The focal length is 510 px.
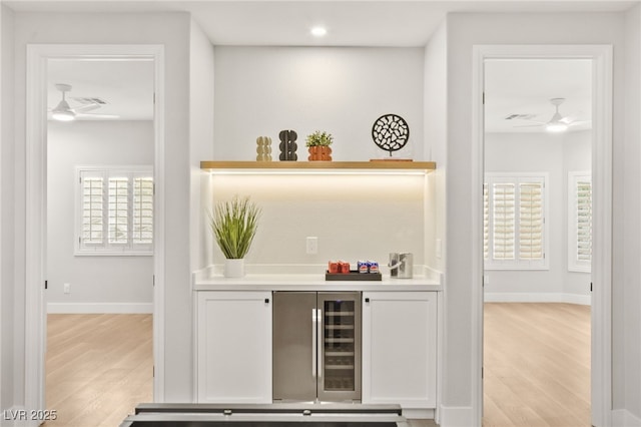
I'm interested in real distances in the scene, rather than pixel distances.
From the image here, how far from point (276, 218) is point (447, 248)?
1.38 metres

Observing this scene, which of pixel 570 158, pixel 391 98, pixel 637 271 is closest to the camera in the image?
pixel 637 271

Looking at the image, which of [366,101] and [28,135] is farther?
[366,101]

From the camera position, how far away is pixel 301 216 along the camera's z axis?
4.06m

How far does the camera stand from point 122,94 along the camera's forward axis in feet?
19.8

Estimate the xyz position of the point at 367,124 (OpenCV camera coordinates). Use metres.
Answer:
(0.37, -0.71, 4.09)

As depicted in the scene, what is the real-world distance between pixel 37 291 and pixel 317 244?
77.8 inches

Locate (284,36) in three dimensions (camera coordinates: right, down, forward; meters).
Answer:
(-0.26, -1.31, 3.81)

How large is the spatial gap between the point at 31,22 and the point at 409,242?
3052 mm

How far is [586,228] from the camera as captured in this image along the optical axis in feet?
26.3

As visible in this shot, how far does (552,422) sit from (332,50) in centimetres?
312

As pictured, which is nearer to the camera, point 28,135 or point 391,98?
point 28,135

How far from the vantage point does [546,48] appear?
3342 millimetres

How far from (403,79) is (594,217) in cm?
173

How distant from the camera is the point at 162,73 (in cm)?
333

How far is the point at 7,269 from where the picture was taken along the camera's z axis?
326 centimetres

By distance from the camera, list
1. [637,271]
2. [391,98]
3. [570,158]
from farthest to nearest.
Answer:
[570,158]
[391,98]
[637,271]

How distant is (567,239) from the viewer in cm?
828

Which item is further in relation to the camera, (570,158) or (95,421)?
(570,158)

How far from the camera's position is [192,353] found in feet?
11.0

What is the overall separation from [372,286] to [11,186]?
243 centimetres

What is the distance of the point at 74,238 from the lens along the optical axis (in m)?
7.36

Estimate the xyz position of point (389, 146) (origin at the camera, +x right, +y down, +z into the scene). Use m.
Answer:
(0.52, -0.51, 3.90)
